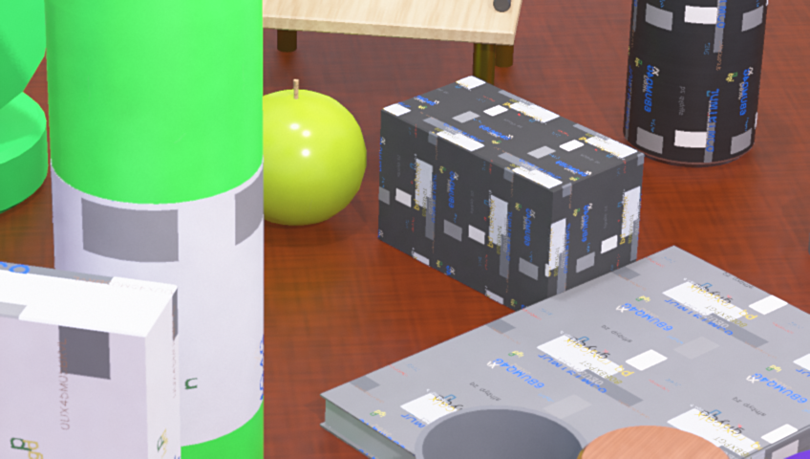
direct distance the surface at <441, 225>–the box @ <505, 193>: 0.2ft
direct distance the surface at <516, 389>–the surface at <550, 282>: 0.3ft
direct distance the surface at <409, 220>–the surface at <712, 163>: 0.7ft
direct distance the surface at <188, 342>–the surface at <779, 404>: 0.9ft
